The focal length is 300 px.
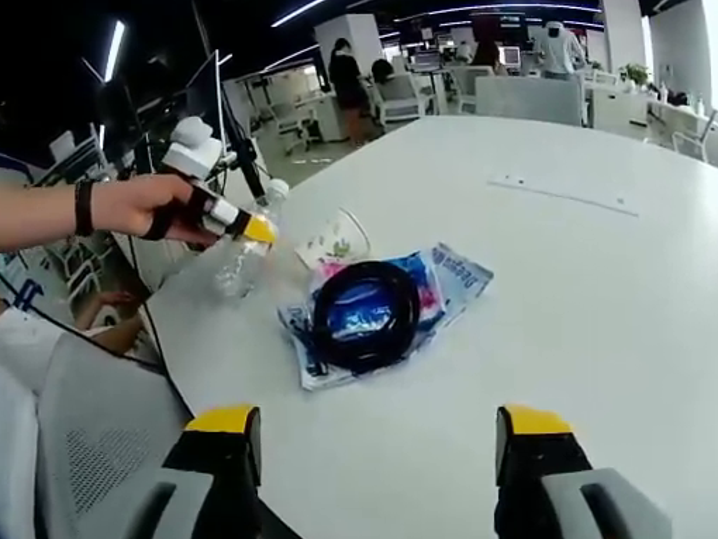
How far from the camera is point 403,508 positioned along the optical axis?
0.16 meters

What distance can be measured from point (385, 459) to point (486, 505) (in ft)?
0.28

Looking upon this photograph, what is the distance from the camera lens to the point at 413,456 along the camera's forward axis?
18.8cm

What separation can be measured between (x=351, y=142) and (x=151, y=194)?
393.3 centimetres

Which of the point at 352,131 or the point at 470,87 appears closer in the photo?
the point at 470,87

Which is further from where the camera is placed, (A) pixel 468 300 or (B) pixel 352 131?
(B) pixel 352 131

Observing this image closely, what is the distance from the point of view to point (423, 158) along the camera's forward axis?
0.67 meters

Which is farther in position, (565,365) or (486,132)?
(486,132)

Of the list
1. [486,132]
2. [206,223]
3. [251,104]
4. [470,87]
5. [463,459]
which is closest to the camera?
[463,459]

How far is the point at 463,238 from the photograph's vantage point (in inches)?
15.10

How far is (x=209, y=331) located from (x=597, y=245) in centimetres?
53.8

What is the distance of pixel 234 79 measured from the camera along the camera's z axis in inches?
171.03

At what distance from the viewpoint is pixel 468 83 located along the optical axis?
6.708ft

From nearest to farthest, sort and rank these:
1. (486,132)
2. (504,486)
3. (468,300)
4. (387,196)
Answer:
(504,486), (468,300), (387,196), (486,132)

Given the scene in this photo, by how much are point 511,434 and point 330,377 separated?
0.624 feet

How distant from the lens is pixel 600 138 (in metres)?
0.61

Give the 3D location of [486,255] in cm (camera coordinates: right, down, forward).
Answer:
(15.7, -1.8, 34.5)

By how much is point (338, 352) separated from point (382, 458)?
103 mm

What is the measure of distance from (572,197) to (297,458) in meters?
0.54

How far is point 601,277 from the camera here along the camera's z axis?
0.855 ft

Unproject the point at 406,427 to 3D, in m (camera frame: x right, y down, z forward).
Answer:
(0.037, 0.125, 0.210)

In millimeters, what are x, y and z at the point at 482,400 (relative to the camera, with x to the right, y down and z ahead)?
(99, 106, 209)

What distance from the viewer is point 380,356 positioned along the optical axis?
25.2 cm
